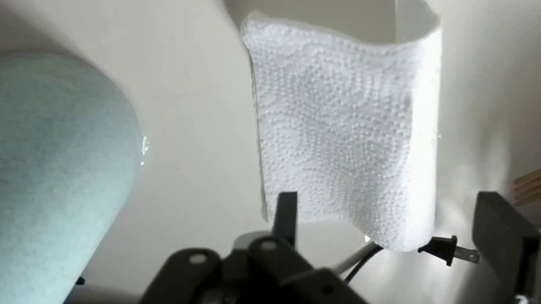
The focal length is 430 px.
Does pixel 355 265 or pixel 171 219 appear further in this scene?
pixel 355 265

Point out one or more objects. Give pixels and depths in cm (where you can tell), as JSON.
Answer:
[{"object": "cord", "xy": [441, 248]}, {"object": "white counter", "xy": [183, 120], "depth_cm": 23.9}]

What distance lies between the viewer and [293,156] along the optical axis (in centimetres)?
25.6

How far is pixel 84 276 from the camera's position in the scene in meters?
0.28

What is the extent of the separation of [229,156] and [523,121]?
18.7 cm

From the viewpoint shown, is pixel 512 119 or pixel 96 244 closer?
pixel 96 244

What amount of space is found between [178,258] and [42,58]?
143mm

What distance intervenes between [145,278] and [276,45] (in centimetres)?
17.8

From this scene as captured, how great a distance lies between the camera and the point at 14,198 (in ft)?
0.45

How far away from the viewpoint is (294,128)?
24.5cm

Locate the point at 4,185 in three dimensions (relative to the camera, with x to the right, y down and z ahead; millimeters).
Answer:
(-81, 10, 139)

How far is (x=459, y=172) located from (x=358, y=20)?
0.13 meters

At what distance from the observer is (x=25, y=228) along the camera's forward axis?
13.5 centimetres

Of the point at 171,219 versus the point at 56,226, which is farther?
the point at 171,219

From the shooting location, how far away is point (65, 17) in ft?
0.69

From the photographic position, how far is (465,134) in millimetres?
263

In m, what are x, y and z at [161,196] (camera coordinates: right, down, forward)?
(-0.064, 0.027, 0.260)

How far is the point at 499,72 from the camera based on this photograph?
24.6 cm
